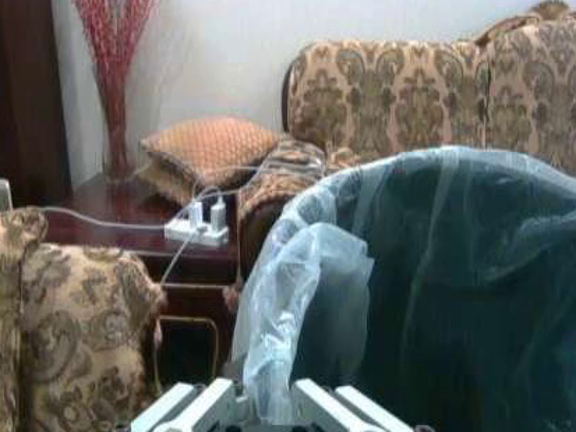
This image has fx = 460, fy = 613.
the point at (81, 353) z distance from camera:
0.82m
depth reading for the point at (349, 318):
0.25m
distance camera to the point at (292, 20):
2.11m
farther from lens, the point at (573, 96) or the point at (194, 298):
the point at (573, 96)
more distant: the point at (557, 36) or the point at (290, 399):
the point at (557, 36)
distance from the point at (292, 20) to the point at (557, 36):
1.04m
